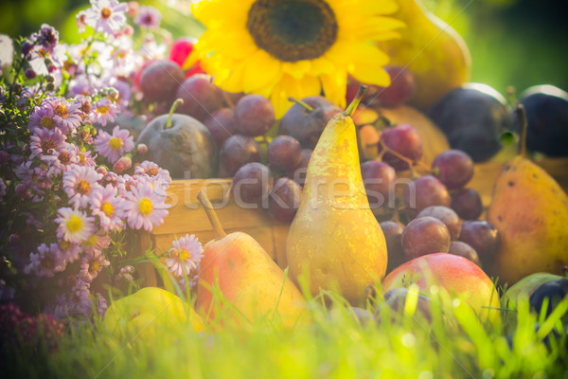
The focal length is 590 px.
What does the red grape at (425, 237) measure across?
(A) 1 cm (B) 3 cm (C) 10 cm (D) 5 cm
B
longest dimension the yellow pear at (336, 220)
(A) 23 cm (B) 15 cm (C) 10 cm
C
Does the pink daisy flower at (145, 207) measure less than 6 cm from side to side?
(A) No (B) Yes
B
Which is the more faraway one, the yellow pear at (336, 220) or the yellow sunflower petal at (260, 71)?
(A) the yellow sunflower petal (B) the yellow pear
A
